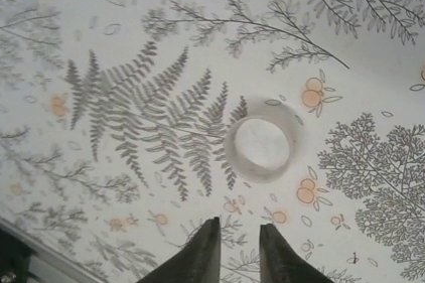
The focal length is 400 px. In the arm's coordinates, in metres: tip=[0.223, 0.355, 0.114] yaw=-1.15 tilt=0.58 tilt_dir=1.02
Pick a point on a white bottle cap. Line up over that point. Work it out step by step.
White bottle cap: at (262, 144)
Spot straight below the gripper: (299, 150)
Error right in the image ≈ -0.022 m
Error up in the image ≈ 0.001 m
Image right, in the arm's axes = (cos(yaw), sin(yaw)) = (cos(-1.15), sin(-1.15)) = (0.408, -0.913)
Image up, in the arm's axes = (-sin(yaw), cos(yaw)) = (0.913, 0.408)
Move = error right * image right + error up * image up = -0.022 * (0.408, -0.913) + 0.001 * (0.913, 0.408) = (-0.008, 0.020) m
New position = tip + move = (0.223, 0.355) + (-0.008, 0.020) = (0.215, 0.375) m
Length of the move = sqrt((-0.008)^2 + 0.020^2) = 0.022 m
Lined up already (within 0.02 m)? 0.022 >= 0.02, so no
